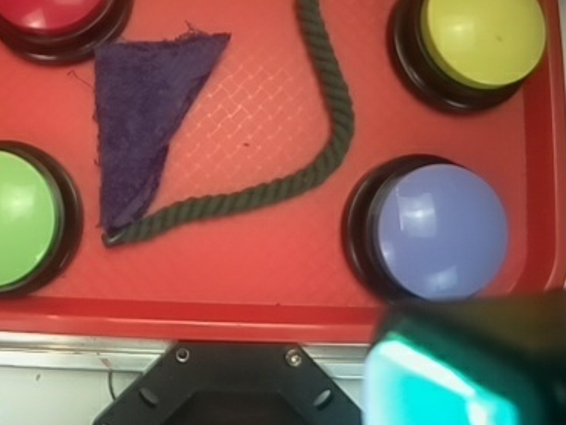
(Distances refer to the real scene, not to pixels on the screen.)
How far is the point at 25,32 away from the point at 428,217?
0.228 m

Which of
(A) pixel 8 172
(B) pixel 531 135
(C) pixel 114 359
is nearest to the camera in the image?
(A) pixel 8 172

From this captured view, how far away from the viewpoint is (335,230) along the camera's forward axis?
11.57 inches

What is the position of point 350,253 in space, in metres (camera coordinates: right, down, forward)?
(0.037, 0.022, 0.286)

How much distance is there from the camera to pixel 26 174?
23.3 cm

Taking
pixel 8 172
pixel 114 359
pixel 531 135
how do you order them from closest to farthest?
pixel 8 172
pixel 114 359
pixel 531 135

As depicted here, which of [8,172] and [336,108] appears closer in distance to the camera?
[8,172]

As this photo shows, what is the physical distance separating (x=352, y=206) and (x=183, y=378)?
130mm

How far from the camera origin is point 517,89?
0.308 meters

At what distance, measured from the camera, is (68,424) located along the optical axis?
0.263m

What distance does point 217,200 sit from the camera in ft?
0.918

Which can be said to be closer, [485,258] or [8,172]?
[8,172]

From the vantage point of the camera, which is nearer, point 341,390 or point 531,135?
point 341,390

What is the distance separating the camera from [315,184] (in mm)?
292

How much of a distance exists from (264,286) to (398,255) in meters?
0.072

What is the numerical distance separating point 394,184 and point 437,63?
2.91 inches

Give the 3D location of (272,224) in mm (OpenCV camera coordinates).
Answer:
(-5, 7, 287)

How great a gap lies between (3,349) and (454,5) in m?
0.310

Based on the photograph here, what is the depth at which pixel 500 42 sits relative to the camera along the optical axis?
28.7cm

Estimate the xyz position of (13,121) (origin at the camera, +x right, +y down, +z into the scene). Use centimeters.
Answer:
(-15.0, -5.1, 26.3)

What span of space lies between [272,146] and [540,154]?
15.6 centimetres

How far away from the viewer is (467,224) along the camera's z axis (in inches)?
10.65

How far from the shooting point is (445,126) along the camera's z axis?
0.311 m
